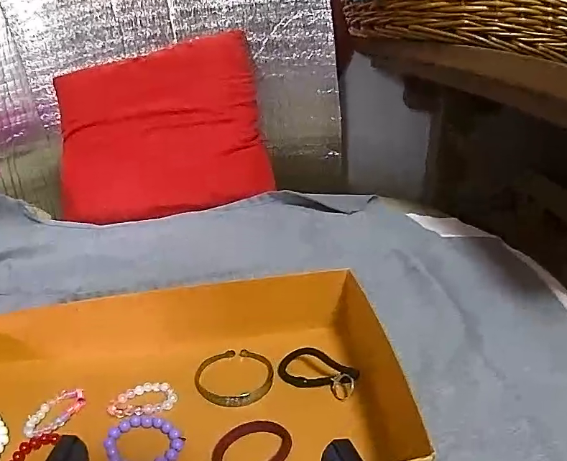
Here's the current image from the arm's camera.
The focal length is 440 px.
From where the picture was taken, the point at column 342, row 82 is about 98 cm away.
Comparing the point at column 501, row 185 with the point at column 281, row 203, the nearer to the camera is the point at column 281, row 203.
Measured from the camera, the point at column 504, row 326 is 39 cm away.
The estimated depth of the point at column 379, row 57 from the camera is 88 cm.
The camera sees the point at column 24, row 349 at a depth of 36 cm.
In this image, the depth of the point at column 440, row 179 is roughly 105 cm.
